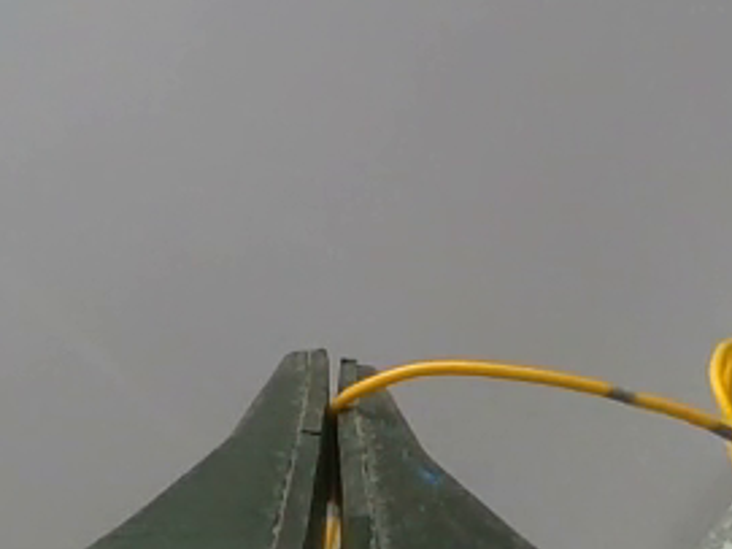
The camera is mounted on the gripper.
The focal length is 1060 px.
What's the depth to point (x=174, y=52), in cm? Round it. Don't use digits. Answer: seventy-six centimetres
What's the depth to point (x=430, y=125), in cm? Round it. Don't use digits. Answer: eighty-two centimetres
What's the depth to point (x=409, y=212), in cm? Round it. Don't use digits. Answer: eighty-two centimetres
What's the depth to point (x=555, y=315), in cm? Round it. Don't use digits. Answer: eighty-five centimetres
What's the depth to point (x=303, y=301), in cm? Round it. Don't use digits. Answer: eighty centimetres
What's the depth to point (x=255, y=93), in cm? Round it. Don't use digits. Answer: seventy-eight centimetres
